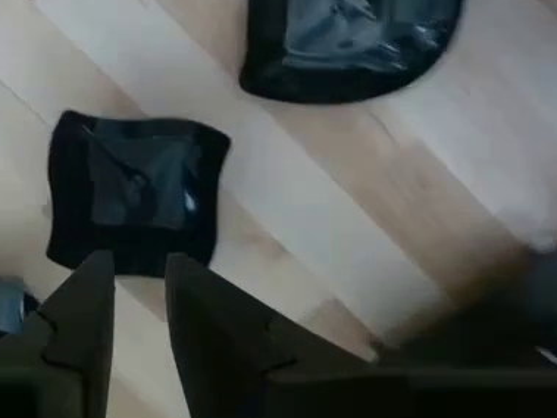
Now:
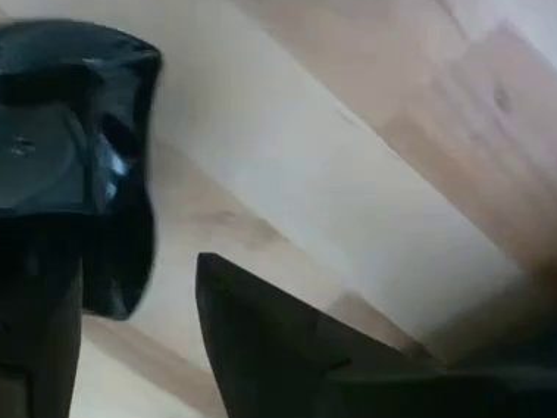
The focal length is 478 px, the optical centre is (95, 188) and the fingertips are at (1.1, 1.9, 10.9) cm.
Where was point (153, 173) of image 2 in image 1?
[219, 206]
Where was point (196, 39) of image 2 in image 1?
[249, 134]
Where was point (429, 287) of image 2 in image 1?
[382, 298]
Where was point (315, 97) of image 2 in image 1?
[314, 172]
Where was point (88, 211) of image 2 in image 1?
[173, 226]
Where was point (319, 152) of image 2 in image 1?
[315, 204]
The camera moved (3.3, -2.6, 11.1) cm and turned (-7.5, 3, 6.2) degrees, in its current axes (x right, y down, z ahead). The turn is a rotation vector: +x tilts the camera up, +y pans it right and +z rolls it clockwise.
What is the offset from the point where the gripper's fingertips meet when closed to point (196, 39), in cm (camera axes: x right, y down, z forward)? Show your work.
In image 1: (249, 134)
Lens distortion: small
Corrected for the turn = (249, 134) rotated by (7.5, -3, -6.2) degrees = (215, 55)
Shift in x = 215 - 196 = 19 px
Pixels from centre = 215 - 95 = 120 px
Depth = (focal length × move right - pixels from centre × move ahead) / shift = (478 × 3.3 - 120 × 11.1) / 19 = (1577.4 - 1332) / 19 = 245.4 / 19 = 12.9 cm
Right of the camera = (x - centre x) × depth / focal length = (196 - 95) × 12.9 / 478 = 2.7 cm
Down from the camera = (y - centre y) × depth / focal length = (39 - 188) × 12.9 / 478 = -4.0 cm
Offset = (right, down, depth) - fingertips = (2.7, -4.0, 12.9) - (1.1, 1.9, 10.9) = (1.6, -5.9, 2.0) cm
Between the fingers? no
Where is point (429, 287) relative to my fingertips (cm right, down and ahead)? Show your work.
In image 1: (382, 298)
Lens distortion: small
Corrected for the turn = (382, 298) rotated by (7.5, -3, -6.2) degrees = (351, 203)
Shift in y = 203 - 287 = -84 px
Pixels from centre = 203 - 188 = 15 px
Depth = (focal length × move down - pixels from centre × move ahead) / shift = (478 × (-2.6) - 15 × 11.1) / (-84) = (-1242.8 - 166.5) / (-84) = -1409.3 / (-84) = 16.8 cm
Right of the camera ≈ 11.9 cm
Down from the camera ≈ 3.5 cm
Offset = (right, down, depth) - fingertips = (11.9, 3.5, 16.8) - (1.1, 1.9, 10.9) = (10.8, 1.6, 5.9) cm
Between the fingers? no
